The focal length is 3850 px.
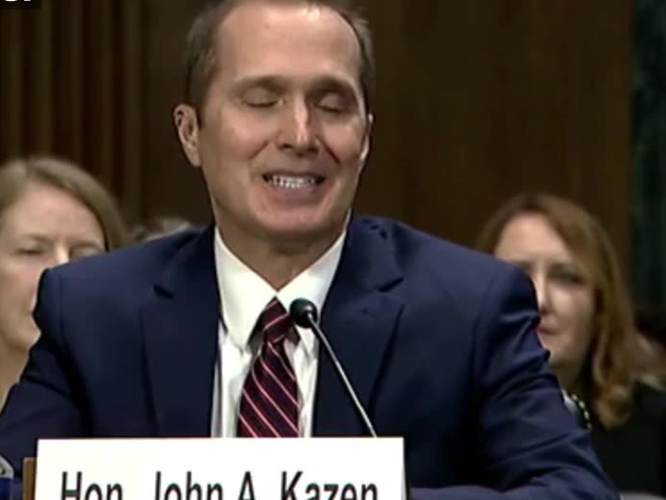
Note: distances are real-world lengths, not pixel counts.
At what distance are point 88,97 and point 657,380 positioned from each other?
126 cm

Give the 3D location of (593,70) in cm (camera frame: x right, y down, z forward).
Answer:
(51, -35, 760)

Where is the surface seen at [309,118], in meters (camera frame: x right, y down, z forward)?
(-0.04, -0.22, 6.35)

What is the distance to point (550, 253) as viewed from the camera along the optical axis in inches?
289

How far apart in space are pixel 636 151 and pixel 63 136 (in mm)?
1143

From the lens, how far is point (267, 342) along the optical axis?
6147 mm

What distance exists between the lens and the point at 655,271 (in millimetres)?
7683

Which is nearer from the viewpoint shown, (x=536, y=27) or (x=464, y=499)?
(x=464, y=499)

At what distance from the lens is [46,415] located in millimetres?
6222

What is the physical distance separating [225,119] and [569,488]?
94cm

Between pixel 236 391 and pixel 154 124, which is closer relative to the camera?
pixel 236 391

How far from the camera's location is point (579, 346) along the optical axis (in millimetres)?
7241

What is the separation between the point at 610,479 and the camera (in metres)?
6.58

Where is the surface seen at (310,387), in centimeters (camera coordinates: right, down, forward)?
(-4, 22, 608)

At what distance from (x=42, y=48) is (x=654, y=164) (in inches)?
49.3

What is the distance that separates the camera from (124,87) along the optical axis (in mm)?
7521

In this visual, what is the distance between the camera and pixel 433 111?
7424 mm

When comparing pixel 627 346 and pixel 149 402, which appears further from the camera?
pixel 627 346

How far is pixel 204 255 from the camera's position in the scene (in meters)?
6.43

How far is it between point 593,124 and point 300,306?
1.88m

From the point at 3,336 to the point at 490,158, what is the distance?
3.53ft
